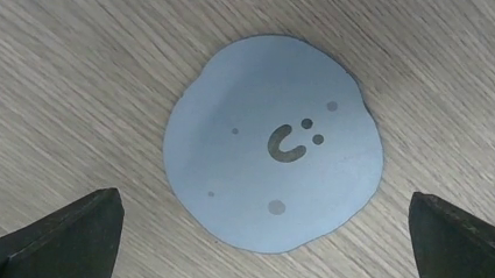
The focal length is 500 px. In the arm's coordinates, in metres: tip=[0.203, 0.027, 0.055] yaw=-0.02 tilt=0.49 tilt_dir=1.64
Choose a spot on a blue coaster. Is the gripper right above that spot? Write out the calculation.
Blue coaster: at (270, 139)
Where the gripper would land: (269, 147)
Error right in the picture ≈ 0.001 m
Error up in the picture ≈ 0.004 m
Picture right, in the arm's axes = (cos(yaw), sin(yaw)) = (cos(-0.02), sin(-0.02)) = (1.000, -0.020)
Picture up, in the arm's axes = (-sin(yaw), cos(yaw)) = (0.020, 1.000)
Move = error right * picture right + error up * picture up = 0.001 * (1.000, -0.020) + 0.004 * (0.020, 1.000) = (0.001, 0.004) m
Goal = tip + move = (0.203, 0.027) + (0.001, 0.004) = (0.204, 0.031) m
Length of the move = sqrt(0.001^2 + 0.004^2) = 0.004 m
Lined up (within 0.02 m)? 0.004 < 0.02, so yes
